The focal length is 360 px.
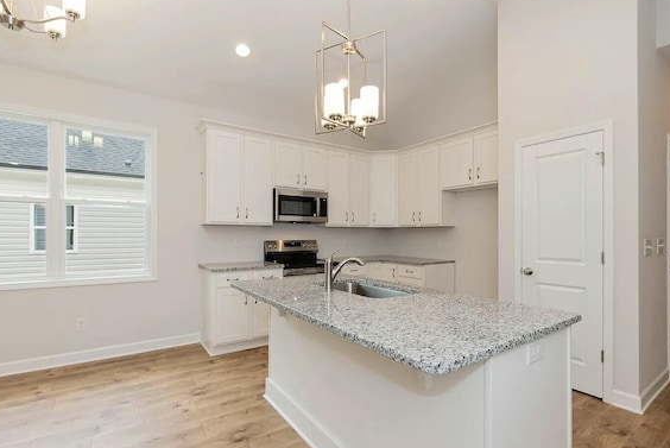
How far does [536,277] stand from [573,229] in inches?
19.3

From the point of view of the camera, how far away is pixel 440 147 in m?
4.55

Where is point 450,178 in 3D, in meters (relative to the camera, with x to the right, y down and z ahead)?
(1.45, -0.56, 4.39)

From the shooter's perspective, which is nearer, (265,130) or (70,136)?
(70,136)

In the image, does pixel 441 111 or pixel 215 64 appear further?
pixel 441 111

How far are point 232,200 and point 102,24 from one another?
1861 mm

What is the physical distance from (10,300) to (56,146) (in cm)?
147

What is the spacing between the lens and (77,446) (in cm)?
217

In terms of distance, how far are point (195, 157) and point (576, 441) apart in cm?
427

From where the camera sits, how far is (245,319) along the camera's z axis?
3.88 m

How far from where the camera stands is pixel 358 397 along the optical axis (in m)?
1.78

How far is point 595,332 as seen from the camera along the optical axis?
8.42 feet

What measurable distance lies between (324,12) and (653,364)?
4.02m

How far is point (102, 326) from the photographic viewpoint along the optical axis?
12.0 ft

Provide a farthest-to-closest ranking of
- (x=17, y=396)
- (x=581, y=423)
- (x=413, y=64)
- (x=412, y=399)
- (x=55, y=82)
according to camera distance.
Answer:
(x=413, y=64), (x=55, y=82), (x=17, y=396), (x=581, y=423), (x=412, y=399)

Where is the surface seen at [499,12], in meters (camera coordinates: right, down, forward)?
(1.49, -1.91, 3.22)

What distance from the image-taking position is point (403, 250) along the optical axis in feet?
18.0

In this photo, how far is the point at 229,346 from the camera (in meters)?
3.83

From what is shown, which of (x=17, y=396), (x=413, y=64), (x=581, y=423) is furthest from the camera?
(x=413, y=64)

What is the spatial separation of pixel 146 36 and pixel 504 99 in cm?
324

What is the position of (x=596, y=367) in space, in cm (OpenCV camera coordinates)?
(197, 108, 256)

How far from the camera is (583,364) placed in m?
2.63
